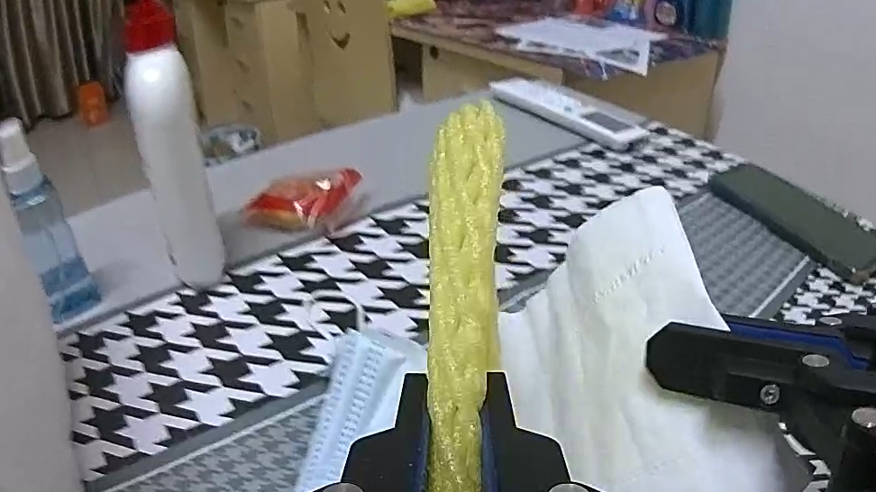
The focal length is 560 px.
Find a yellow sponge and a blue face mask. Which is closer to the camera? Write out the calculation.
Yellow sponge: at (465, 177), depth ≈ 12.4 cm
Blue face mask: at (369, 365), depth ≈ 18.9 cm
Depths: 12.4 < 18.9
Answer: yellow sponge
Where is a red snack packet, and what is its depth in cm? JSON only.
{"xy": [295, 202], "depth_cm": 37.4}
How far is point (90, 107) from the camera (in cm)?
262.3
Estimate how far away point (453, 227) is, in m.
0.119
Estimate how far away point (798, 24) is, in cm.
91.5
